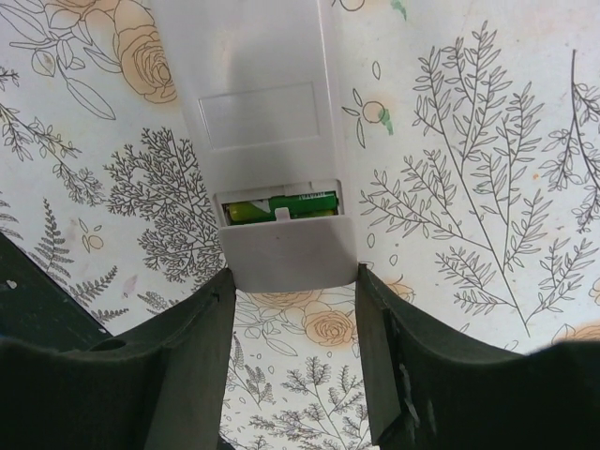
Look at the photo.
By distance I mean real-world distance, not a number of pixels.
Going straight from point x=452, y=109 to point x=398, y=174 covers 3 centimeters.
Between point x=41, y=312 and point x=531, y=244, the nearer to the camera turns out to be point x=531, y=244.
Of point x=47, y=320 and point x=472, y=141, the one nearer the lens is point x=472, y=141.
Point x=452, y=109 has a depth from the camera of 14 centimeters.
